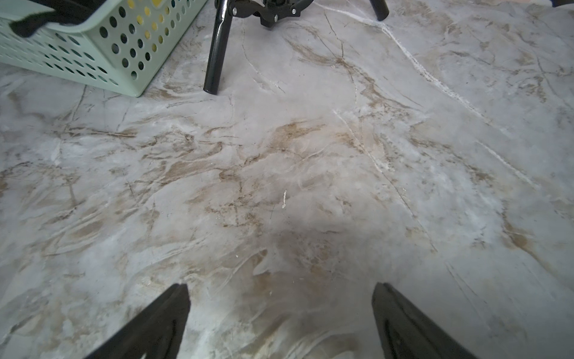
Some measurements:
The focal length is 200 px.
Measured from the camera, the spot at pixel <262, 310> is 16.2 centimeters away.
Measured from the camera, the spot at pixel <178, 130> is 22.4 centimeters away.
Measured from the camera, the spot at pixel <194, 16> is 28.8 centimeters away.
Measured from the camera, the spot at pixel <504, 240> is 18.8 centimeters away.
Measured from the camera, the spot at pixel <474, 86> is 25.9 centimeters away.
